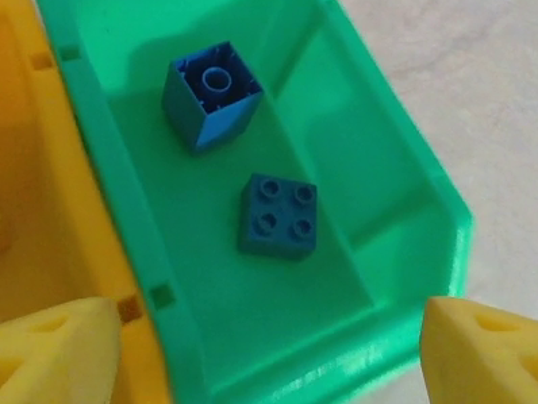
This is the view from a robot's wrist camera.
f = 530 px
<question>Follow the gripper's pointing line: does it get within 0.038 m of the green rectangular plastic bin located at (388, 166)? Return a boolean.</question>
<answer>false</answer>
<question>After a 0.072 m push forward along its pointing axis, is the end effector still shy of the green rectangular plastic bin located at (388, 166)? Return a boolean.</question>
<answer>true</answer>
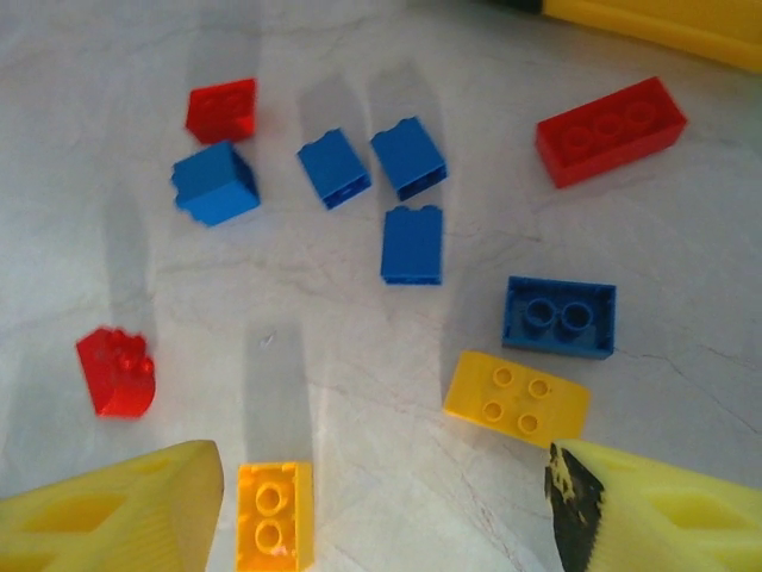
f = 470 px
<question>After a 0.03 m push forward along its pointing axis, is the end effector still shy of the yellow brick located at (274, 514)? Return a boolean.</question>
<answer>true</answer>
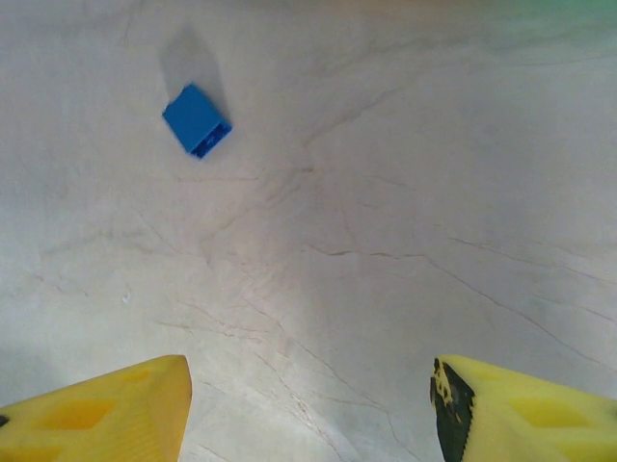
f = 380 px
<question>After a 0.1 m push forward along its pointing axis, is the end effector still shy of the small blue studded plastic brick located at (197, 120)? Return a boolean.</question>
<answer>true</answer>
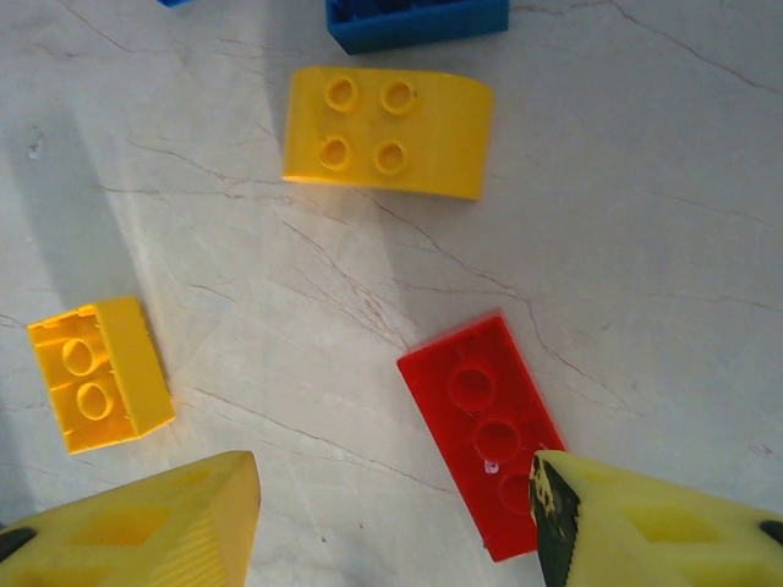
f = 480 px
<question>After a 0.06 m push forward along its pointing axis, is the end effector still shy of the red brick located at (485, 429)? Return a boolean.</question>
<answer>false</answer>
